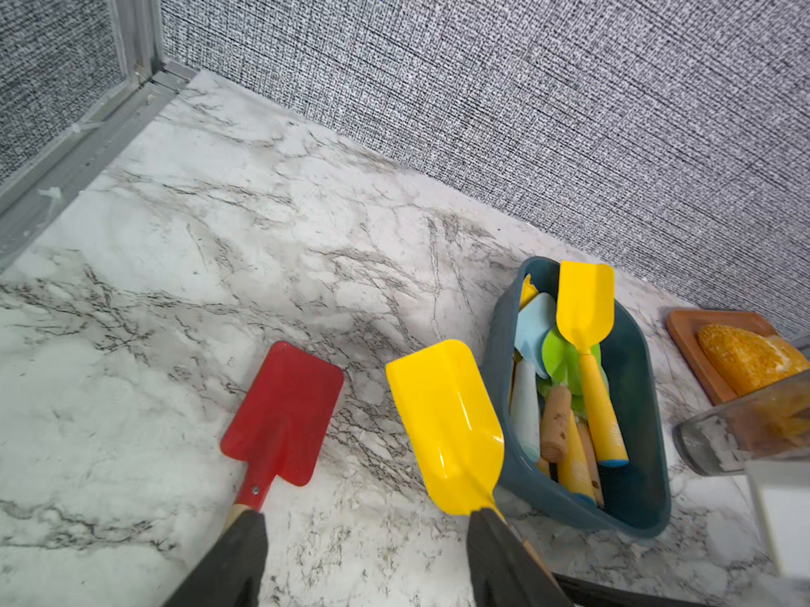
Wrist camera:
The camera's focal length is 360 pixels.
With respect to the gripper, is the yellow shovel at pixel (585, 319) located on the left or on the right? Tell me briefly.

Easy: right.

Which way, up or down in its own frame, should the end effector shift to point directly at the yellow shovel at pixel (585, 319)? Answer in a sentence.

You'd move down.

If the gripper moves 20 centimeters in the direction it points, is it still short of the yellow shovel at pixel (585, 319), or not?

Yes.

